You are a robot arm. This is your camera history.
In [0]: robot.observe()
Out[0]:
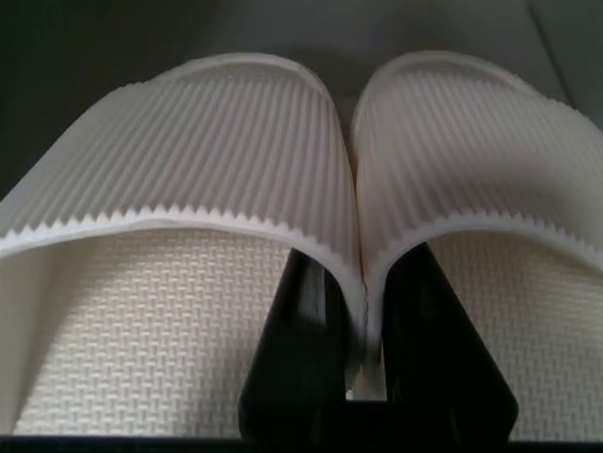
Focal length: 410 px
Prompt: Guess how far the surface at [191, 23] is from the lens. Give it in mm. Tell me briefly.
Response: 257 millimetres from the camera.

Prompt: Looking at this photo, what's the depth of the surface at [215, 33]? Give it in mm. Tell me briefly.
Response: Somewhere near 259 millimetres.

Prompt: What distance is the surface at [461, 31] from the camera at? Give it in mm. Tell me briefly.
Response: Looks like 245 millimetres.

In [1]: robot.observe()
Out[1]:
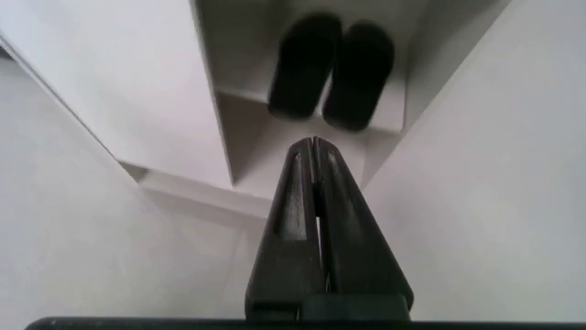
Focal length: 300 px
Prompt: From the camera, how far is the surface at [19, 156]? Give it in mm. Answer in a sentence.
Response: It's roughly 767 millimetres from the lens.

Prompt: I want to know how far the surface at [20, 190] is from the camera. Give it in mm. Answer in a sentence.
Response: It's roughly 722 millimetres from the lens.

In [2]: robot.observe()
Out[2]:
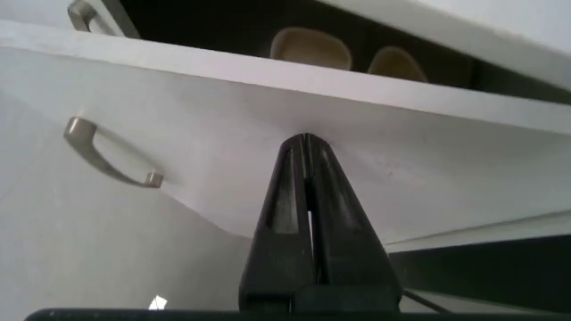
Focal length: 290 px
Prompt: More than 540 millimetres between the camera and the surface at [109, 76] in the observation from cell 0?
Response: no

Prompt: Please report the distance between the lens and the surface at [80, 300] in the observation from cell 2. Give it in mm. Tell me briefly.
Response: 859 millimetres or so.

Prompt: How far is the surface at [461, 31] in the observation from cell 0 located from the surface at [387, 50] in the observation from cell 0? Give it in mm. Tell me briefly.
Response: Somewhere around 46 millimetres.

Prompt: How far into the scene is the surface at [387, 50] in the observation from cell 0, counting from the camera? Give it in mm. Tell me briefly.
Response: Roughly 257 millimetres.

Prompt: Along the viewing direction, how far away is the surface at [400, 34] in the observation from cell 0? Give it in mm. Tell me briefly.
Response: Around 250 millimetres.

